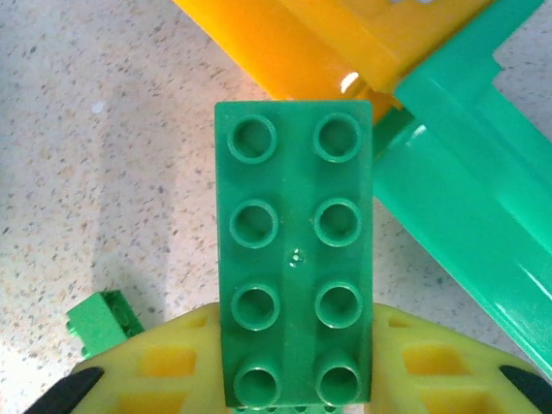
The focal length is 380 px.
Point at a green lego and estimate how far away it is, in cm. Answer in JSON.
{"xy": [295, 159], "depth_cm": 7.6}
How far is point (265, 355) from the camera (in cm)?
7.7
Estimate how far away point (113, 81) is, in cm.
26.0
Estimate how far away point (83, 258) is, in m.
0.23
